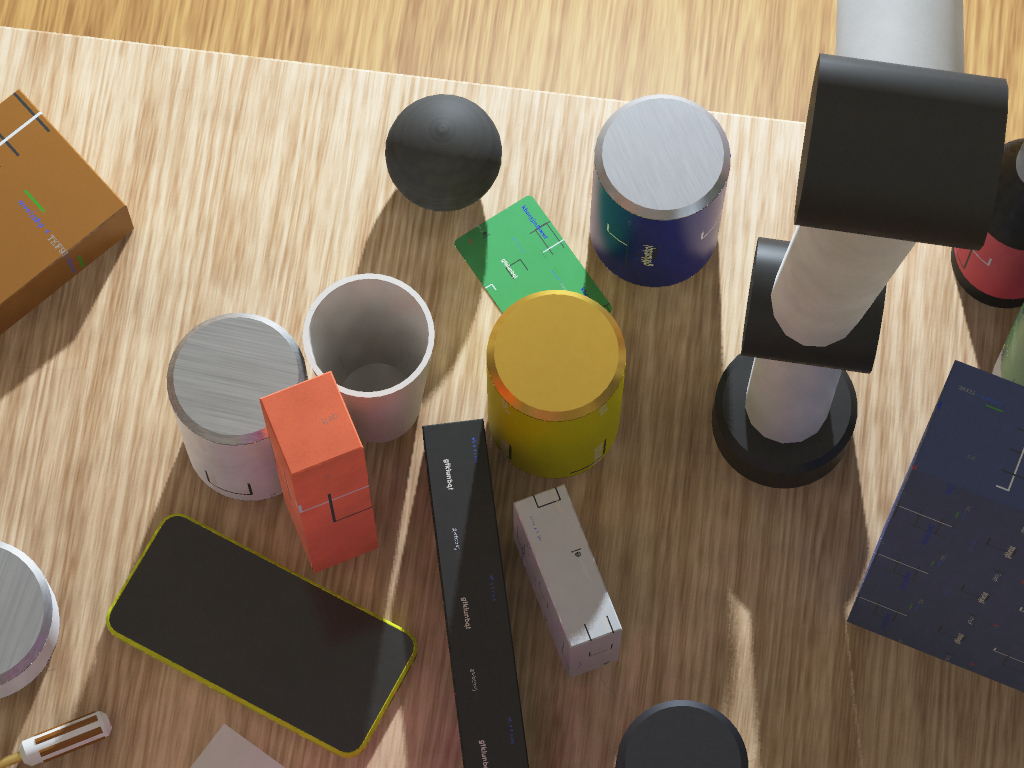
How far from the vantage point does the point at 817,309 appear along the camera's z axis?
51.98 inches

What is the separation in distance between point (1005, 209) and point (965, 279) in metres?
0.10

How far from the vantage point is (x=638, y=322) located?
1.68 metres

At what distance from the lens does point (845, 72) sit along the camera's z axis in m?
1.01

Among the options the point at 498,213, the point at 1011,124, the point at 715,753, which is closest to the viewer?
the point at 715,753

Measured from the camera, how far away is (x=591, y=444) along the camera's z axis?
1.60 meters

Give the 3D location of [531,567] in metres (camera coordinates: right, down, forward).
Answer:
(0.011, 0.099, 1.598)

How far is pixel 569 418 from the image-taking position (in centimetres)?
154.9

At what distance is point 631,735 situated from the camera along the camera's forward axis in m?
1.48

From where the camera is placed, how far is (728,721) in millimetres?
1483

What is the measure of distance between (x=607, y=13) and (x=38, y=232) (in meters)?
0.96

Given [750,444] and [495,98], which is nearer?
[750,444]

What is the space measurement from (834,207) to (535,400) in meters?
0.55

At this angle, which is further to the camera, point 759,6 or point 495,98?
point 759,6

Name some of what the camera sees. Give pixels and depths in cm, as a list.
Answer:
- card (524,257): 169.2 cm
- can (658,190): 158.8 cm

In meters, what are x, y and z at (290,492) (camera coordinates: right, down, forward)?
(-0.115, 0.056, 1.532)

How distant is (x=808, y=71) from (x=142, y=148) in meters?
0.93

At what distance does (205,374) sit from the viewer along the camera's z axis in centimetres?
155.3
